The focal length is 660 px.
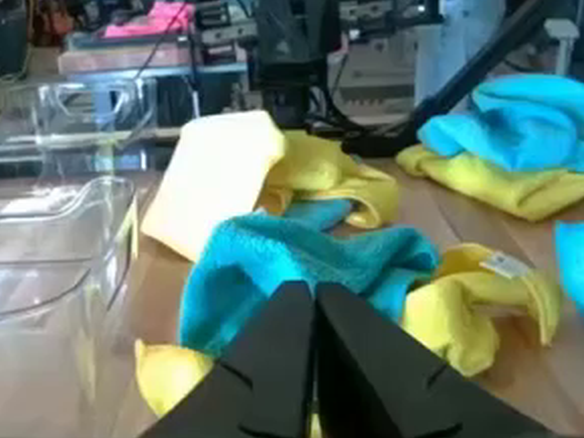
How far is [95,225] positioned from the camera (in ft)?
1.984

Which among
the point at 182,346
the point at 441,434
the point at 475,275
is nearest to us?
the point at 441,434

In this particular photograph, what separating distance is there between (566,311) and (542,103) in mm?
282

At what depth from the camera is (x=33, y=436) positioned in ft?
1.142

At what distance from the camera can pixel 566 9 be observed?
728mm

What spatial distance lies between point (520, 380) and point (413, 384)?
33.5 cm

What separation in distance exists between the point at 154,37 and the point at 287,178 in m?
1.352

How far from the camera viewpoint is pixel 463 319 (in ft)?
1.159

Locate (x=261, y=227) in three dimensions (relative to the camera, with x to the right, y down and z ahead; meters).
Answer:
(-0.017, 0.004, 0.353)

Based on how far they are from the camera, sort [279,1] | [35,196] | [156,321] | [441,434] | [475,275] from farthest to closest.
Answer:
[35,196] > [279,1] > [156,321] > [475,275] > [441,434]

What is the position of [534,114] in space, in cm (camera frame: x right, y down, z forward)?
(23.1, -10.1, 63.6)

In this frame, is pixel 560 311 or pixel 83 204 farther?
pixel 83 204

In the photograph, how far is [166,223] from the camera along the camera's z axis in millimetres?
559

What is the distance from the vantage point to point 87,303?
30.0 cm

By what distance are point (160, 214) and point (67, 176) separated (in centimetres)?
22.8

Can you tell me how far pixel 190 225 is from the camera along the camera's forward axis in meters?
0.545

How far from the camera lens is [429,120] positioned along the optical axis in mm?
704

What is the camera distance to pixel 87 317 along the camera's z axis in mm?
309

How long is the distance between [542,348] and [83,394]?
0.270 m

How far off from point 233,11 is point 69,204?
0.239 metres

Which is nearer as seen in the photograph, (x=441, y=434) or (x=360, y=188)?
(x=441, y=434)

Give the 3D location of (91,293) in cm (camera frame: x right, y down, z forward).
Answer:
(-9.3, 3.5, 30.0)

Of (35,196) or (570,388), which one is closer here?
(570,388)
